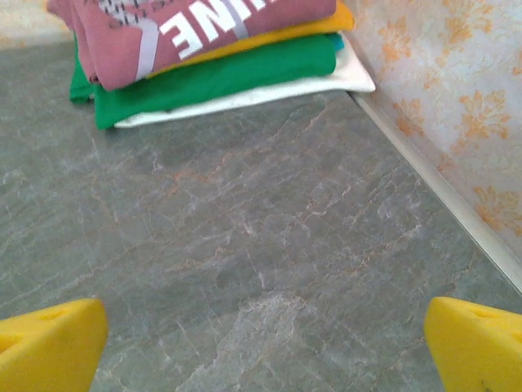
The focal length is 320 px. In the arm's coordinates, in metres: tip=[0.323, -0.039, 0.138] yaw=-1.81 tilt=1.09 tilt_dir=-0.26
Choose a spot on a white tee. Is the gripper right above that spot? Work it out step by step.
White tee: pixel (270, 90)
Spot straight below the gripper: (258, 372)
Error right in the image ≈ 0.010 m
Error up in the image ≈ 0.261 m
Image right, in the arm's axes = (cos(yaw), sin(yaw)) = (cos(-1.81), sin(-1.81)) = (-0.237, -0.972)
Image up, in the arm's axes = (-sin(yaw), cos(yaw)) = (0.972, -0.237)
Move = error right × image right + error up × image up = 0.010 × (-0.237, -0.972) + 0.261 × (0.972, -0.237) = (0.251, -0.072) m
New position = tip + move = (0.323, -0.039) + (0.251, -0.072) = (0.574, -0.111) m
Distance to move = √(0.251² + (-0.072)²) = 0.261 m
Lined up (within 0.02 m)? 0.261 ≥ 0.02, so no
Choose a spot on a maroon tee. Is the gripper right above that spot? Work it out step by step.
Maroon tee: pixel (187, 29)
Spot straight below the gripper: (258, 372)
Error right in the image ≈ -0.063 m
Error up in the image ≈ 0.245 m
Image right, in the arm's axes = (cos(yaw), sin(yaw)) = (cos(-1.81), sin(-1.81)) = (-0.237, -0.972)
Image up, in the arm's axes = (-sin(yaw), cos(yaw)) = (0.972, -0.237)
Move = error right × image right + error up × image up = -0.063 × (-0.237, -0.972) + 0.245 × (0.972, -0.237) = (0.253, 0.003) m
New position = tip + move = (0.323, -0.039) + (0.253, 0.003) = (0.576, -0.036) m
Distance to move = √(0.253² + 0.003²) = 0.253 m
Lined up (within 0.02 m)? 0.253 ≥ 0.02, so no
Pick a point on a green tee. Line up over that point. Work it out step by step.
Green tee: pixel (220, 78)
Spot straight below the gripper: (258, 372)
Error right in the image ≈ -0.040 m
Error up in the image ≈ 0.253 m
Image right, in the arm's axes = (cos(yaw), sin(yaw)) = (cos(-1.81), sin(-1.81)) = (-0.237, -0.972)
Image up, in the arm's axes = (-sin(yaw), cos(yaw)) = (0.972, -0.237)
Move = error right × image right + error up × image up = -0.040 × (-0.237, -0.972) + 0.253 × (0.972, -0.237) = (0.255, -0.021) m
New position = tip + move = (0.323, -0.039) + (0.255, -0.021) = (0.578, -0.060) m
Distance to move = √(0.255² + (-0.021)²) = 0.256 m
Lined up before the move (within 0.02 m)? 0.256 ≥ 0.02, so no
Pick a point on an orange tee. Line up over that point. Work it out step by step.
Orange tee: pixel (270, 34)
Spot straight below the gripper: (258, 372)
Error right in the image ≈ 0.009 m
Error up in the image ≈ 0.292 m
Image right, in the arm's axes = (cos(yaw), sin(yaw)) = (cos(-1.81), sin(-1.81)) = (-0.237, -0.972)
Image up, in the arm's axes = (-sin(yaw), cos(yaw)) = (0.972, -0.237)
Move = error right × image right + error up × image up = 0.009 × (-0.237, -0.972) + 0.292 × (0.972, -0.237) = (0.282, -0.078) m
New position = tip + move = (0.323, -0.039) + (0.282, -0.078) = (0.605, -0.117) m
Distance to move = √(0.282² + (-0.078)²) = 0.293 m
Lined up before the move (within 0.02 m)? 0.293 ≥ 0.02, so no
